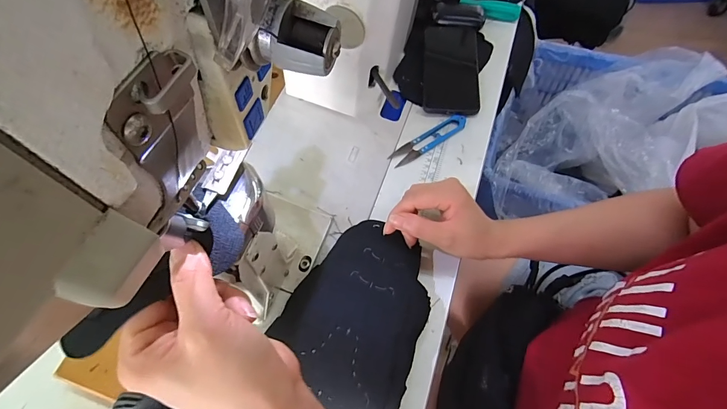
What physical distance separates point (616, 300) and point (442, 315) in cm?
15.7

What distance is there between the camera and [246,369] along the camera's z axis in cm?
18.1

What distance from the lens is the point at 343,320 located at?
32.4 centimetres

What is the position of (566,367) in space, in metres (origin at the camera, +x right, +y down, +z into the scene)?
(0.172, 0.138, 0.299)

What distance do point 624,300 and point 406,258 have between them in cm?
18.1

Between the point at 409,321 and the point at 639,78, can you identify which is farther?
the point at 639,78

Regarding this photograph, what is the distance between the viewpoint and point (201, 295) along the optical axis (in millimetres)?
189

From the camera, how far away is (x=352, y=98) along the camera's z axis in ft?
1.485

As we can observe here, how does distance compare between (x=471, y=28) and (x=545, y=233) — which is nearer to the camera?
(x=545, y=233)

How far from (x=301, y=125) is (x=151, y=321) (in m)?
0.332

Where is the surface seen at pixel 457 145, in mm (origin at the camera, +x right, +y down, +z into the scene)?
(126, -79, 471)

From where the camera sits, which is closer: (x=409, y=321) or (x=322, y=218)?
(x=409, y=321)

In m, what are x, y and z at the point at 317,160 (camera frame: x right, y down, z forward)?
(-0.060, -0.058, 0.458)

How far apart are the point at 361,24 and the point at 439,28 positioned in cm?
25.7

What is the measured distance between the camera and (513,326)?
45.9cm

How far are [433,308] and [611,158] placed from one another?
0.446m

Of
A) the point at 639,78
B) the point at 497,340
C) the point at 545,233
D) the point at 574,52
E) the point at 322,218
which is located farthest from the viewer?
the point at 574,52

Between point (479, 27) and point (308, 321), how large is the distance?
1.678 feet

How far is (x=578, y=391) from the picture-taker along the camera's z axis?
252 mm

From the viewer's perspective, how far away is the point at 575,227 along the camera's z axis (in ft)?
1.218

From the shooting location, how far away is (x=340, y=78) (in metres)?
0.420

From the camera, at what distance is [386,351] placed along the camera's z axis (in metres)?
0.315

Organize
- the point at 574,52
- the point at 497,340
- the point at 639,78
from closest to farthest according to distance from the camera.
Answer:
the point at 497,340, the point at 639,78, the point at 574,52
